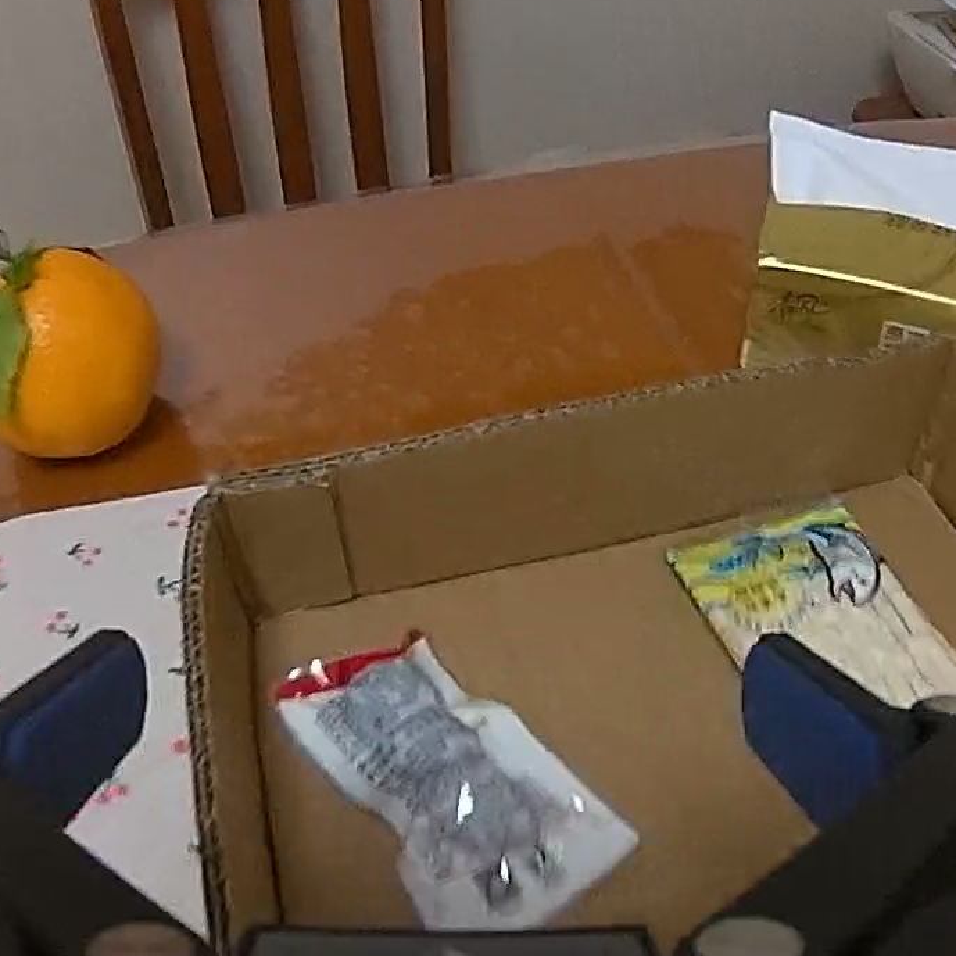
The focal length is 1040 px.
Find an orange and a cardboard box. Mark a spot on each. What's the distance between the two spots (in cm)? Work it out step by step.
Orange: at (58, 336), depth ≈ 35.9 cm
Cardboard box: at (522, 536), depth ≈ 32.7 cm
Offset across the image ≈ 17.9 cm
Depth offset = 35.9 - 32.7 = 3.2 cm
Straight-line distance = √(offset across the image² + depth offset²) = √(17.9² + 3.2²) = 18.2 cm
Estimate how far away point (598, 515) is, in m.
0.33
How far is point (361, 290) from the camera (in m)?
0.47
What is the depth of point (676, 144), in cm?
132.5
